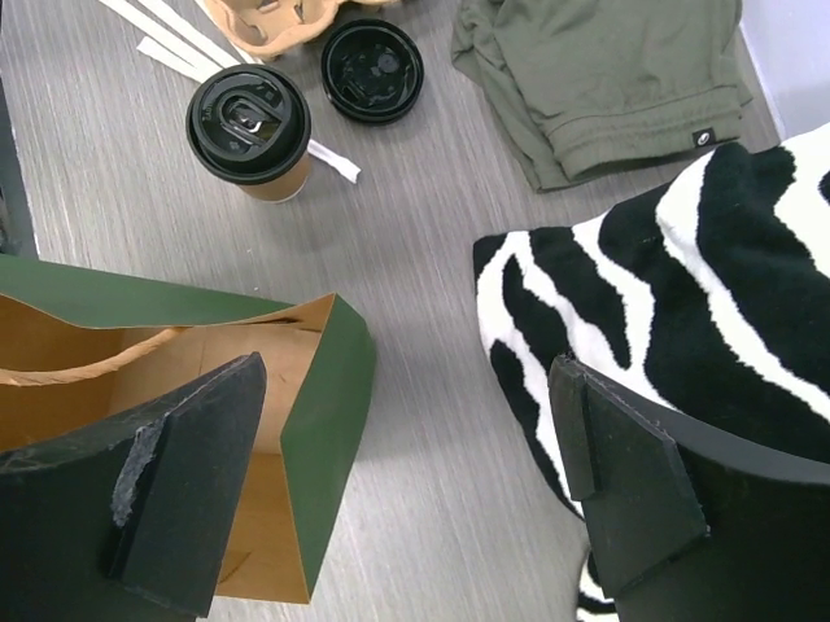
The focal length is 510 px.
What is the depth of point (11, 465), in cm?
6.7
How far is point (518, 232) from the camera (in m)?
0.448
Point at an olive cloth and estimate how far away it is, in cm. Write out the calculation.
Position in the image: (597, 78)
Endpoints: (485, 96), (752, 96)
Size in pixels = 752 - 485 = 267 px
Actual size: about 25.8 cm
Distance from the camera = focal length * actual size / size in pixels = 510 * 25.8 / 267 = 49.3 cm
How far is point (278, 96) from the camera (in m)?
0.358
